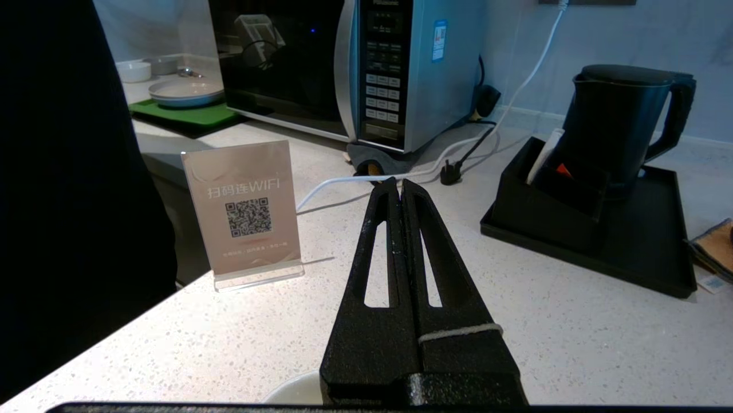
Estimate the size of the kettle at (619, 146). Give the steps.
Actual size ~ 19.0 cm
Opposite edges: (607, 197), (638, 67)
Apparent size = sqrt((638 - 607)**2 + (197 - 67)**2) = 134 px
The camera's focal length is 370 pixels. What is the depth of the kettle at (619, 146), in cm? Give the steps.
Depth = focal length * actual size / apparent size = 370 * 19.0 / 134 = 52.5 cm
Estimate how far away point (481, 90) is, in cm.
85.2
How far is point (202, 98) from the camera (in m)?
0.915
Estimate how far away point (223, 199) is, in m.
0.380
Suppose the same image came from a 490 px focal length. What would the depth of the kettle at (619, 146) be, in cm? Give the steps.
Depth = focal length * actual size / apparent size = 490 * 19.0 / 134 = 69.5 cm
